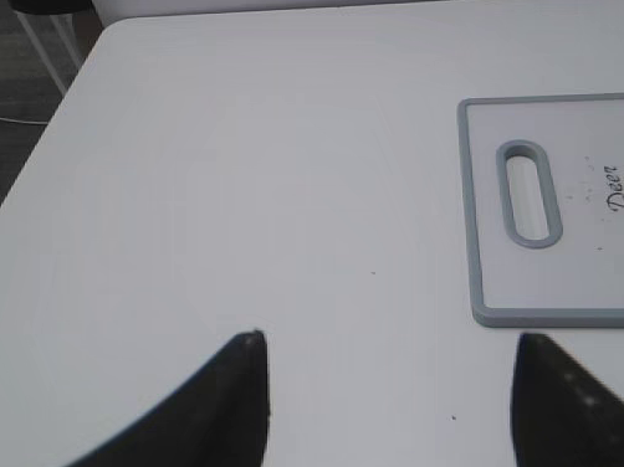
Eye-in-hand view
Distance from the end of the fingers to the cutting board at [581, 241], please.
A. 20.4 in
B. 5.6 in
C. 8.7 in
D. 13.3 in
D. 13.3 in
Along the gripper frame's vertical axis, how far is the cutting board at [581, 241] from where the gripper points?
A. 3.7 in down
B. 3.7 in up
A. 3.7 in down
